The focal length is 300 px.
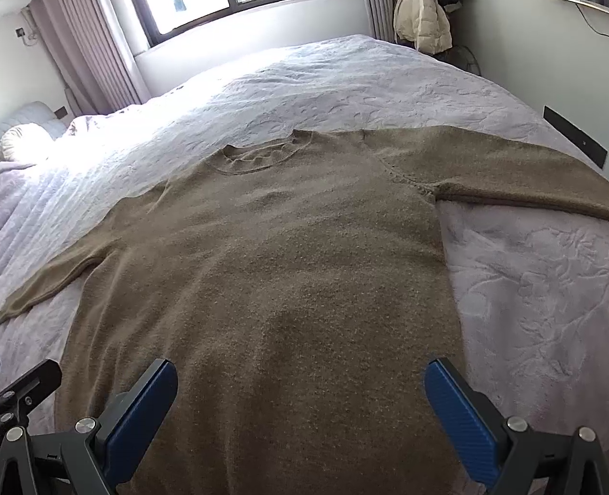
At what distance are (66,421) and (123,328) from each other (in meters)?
0.123

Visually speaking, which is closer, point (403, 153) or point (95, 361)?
point (95, 361)

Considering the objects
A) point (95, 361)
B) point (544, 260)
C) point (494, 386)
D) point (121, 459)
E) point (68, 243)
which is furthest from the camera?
point (68, 243)

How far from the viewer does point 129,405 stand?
0.232ft

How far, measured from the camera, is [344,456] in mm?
138

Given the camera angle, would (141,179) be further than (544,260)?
Yes

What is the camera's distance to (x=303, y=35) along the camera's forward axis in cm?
153.8

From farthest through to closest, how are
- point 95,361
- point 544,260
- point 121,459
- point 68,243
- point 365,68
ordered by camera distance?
1. point 365,68
2. point 68,243
3. point 95,361
4. point 544,260
5. point 121,459

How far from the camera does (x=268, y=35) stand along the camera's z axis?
1527 millimetres

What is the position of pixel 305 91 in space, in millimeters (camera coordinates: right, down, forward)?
(3, -340, 585)

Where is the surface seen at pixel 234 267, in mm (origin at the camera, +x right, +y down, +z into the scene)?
(-61, 17, 255)

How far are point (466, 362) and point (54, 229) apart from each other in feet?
2.658

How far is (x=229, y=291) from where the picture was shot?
0.237 meters

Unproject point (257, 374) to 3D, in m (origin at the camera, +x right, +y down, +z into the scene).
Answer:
(-0.031, 0.082, 0.180)

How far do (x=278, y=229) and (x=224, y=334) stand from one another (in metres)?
0.111

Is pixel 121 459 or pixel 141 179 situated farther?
pixel 141 179

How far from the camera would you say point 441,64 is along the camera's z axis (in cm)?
55.6

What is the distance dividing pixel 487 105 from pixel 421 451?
453mm

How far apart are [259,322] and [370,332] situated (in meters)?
0.079

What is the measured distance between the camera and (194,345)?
0.206 metres

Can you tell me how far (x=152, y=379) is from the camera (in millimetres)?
88

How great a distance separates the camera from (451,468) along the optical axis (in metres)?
0.119

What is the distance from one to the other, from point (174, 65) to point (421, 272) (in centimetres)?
209.2
